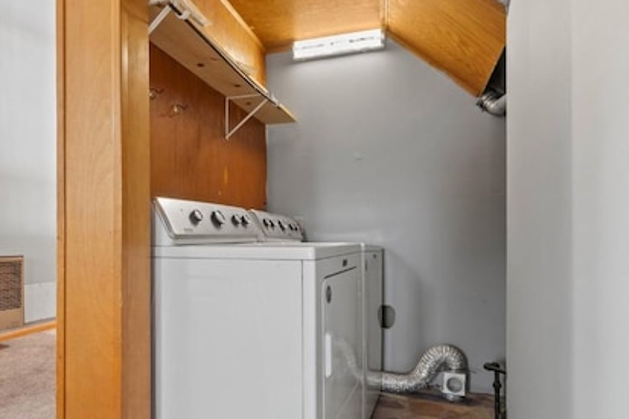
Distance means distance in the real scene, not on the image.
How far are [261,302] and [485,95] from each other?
86.6 inches

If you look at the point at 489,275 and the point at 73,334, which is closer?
the point at 73,334

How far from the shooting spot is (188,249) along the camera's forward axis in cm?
129

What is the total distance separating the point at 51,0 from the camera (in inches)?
159

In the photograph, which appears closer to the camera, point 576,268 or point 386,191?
point 576,268

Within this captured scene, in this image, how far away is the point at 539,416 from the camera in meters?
1.21

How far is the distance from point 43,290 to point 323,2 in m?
3.56

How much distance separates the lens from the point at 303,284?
1171 millimetres

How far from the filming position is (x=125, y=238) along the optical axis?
116cm

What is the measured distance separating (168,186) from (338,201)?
148 cm

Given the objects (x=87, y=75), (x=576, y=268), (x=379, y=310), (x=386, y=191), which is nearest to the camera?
(x=576, y=268)

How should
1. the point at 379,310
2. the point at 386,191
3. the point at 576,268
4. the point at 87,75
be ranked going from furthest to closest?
the point at 386,191 > the point at 379,310 > the point at 87,75 > the point at 576,268

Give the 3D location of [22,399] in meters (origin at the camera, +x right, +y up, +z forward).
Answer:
(-1.70, -1.10, 2.04)

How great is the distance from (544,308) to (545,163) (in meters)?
0.41

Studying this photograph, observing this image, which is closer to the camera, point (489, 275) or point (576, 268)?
point (576, 268)

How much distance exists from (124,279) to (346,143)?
2148 mm

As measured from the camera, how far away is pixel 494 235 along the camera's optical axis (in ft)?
9.01

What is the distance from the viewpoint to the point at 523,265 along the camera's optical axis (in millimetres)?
1438

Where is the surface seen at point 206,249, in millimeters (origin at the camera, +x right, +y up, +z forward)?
(-360, -133, 1274)

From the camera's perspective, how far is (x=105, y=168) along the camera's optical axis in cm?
116

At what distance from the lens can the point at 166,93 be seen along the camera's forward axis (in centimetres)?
183

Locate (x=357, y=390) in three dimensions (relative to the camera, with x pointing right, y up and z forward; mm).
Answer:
(171, -764, 1638)

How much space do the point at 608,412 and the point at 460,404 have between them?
1.79 m
